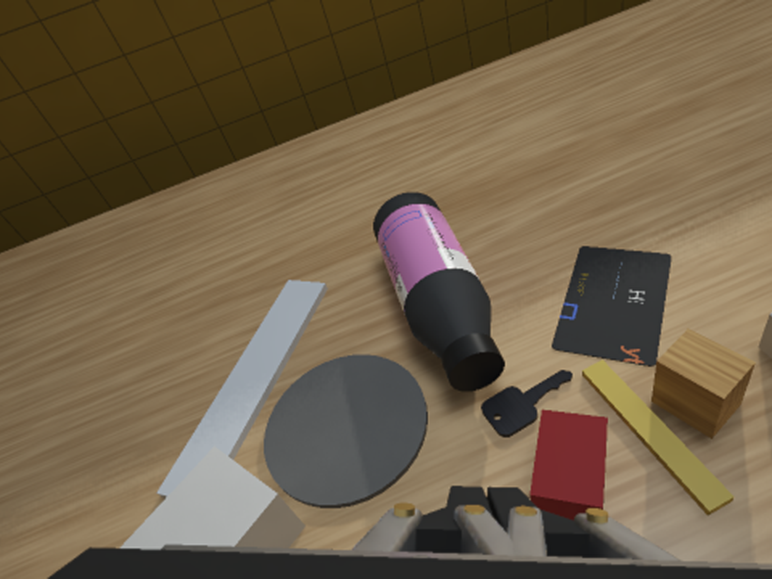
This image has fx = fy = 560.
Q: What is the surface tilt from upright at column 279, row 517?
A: 0 deg
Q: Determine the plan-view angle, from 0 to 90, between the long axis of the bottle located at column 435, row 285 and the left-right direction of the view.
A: 76 deg
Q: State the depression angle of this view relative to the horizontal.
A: 43 deg
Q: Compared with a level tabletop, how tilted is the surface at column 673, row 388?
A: 90 deg
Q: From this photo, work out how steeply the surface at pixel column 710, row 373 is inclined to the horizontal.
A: 0 deg
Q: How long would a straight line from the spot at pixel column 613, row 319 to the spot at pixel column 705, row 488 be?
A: 10.3 cm
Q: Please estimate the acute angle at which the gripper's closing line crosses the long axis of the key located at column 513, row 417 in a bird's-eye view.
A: 29 deg
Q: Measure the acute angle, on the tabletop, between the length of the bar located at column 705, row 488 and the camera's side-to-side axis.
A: 68 deg
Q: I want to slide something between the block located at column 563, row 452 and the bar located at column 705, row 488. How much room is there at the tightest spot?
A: 1.4 cm
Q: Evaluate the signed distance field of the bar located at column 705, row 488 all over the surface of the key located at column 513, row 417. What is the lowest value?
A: 0.5 cm
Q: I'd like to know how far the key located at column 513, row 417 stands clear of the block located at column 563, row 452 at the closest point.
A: 0.9 cm
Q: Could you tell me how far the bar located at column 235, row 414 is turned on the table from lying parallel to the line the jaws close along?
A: 73 deg
